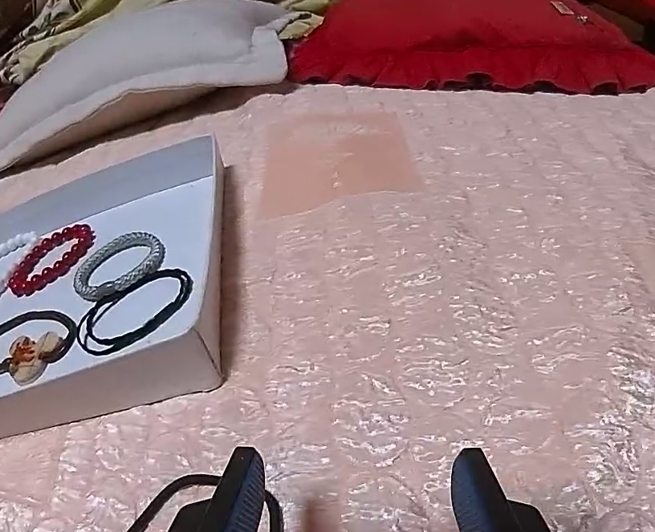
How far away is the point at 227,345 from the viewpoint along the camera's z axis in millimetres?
219

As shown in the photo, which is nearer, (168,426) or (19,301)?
(168,426)

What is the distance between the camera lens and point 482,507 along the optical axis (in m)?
0.084

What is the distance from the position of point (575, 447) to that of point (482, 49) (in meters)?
0.382

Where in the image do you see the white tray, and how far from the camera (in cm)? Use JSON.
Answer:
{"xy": [25, 409], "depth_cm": 18.9}

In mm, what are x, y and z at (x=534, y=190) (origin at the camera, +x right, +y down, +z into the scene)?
(120, -47, 272)

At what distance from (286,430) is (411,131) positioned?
0.819 ft

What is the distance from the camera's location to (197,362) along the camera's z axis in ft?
0.629

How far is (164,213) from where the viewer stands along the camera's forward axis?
1.077ft

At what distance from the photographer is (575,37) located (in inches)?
15.19

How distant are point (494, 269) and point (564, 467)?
0.345 ft

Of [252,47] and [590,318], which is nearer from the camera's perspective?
[590,318]

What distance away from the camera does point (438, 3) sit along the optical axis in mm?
439

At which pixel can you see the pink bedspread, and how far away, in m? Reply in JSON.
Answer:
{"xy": [506, 289], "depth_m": 0.213}

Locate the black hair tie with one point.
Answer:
(266,529)

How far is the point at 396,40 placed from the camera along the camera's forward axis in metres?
0.450

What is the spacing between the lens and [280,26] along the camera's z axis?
58.9 cm

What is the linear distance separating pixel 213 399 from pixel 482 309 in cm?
12.0

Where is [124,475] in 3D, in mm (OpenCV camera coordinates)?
(-83, 81, 173)

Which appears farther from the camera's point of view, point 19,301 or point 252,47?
point 252,47
